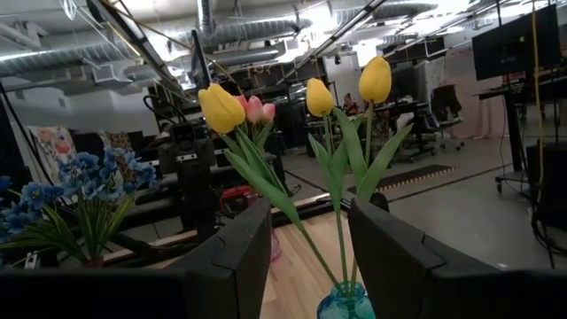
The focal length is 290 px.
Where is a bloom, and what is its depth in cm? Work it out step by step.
Location: (320, 97)
Opposite edges: (306, 97), (332, 97)
Span in pixels = 332 - 306 = 26 px
Real span ≈ 3.0 cm
Distance = focal length × real span / span in pixels = 290 × 3.0 / 26 = 33.5 cm
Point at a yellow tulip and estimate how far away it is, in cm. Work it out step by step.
Location: (223, 111)
Opposite edges: (206, 90), (234, 127)
Span in pixels = √((234 - 206)² + (127 - 90)²) = 46 px
Real span ≈ 4.1 cm
Distance = focal length × real span / span in pixels = 290 × 4.1 / 46 = 25.8 cm
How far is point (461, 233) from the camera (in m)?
2.132
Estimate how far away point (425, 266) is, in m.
0.059
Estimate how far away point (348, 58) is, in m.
5.655
